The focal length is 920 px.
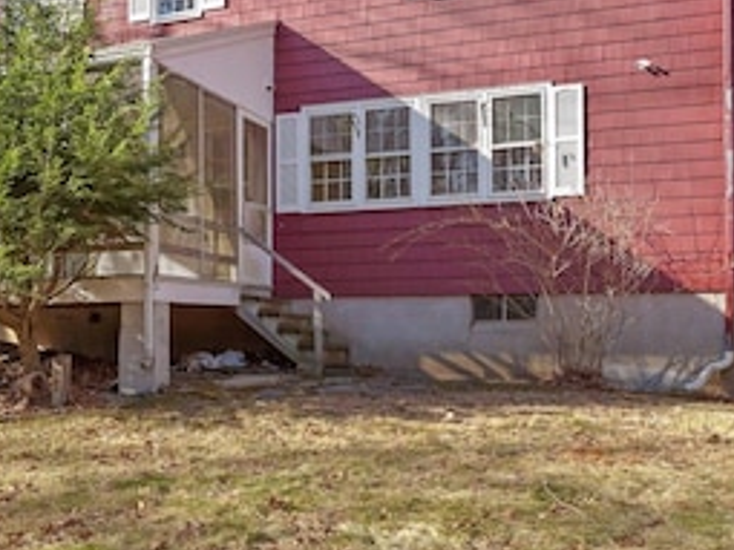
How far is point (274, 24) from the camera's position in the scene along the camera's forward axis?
11394 mm

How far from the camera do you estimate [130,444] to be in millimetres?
5891

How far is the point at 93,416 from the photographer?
273 inches

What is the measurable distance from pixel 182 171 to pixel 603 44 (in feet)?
15.6

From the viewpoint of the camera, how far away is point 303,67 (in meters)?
11.3

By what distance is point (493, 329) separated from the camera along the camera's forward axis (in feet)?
34.4

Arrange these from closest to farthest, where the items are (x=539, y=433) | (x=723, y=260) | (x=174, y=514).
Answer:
1. (x=174, y=514)
2. (x=539, y=433)
3. (x=723, y=260)

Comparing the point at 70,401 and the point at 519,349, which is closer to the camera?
the point at 70,401

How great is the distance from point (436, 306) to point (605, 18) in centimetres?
363

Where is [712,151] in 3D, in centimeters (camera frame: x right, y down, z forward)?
(353, -127, 998)

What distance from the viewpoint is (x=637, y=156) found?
10.2m

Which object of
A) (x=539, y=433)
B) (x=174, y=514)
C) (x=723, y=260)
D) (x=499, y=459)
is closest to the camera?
(x=174, y=514)

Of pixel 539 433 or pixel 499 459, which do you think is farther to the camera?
pixel 539 433

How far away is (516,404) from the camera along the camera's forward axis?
8.03m

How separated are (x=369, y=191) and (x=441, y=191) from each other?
856 mm

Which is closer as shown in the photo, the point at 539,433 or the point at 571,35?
the point at 539,433

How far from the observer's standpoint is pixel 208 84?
31.9 feet

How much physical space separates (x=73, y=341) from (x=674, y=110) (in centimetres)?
709

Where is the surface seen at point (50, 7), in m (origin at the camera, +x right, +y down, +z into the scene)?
(-2.56, -2.15, 7.24)

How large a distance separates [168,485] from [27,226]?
2.86 meters

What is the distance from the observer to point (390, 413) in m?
7.36

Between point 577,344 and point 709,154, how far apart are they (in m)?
2.38

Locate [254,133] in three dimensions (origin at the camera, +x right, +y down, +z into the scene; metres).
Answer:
(-1.40, -1.70, 11.14)
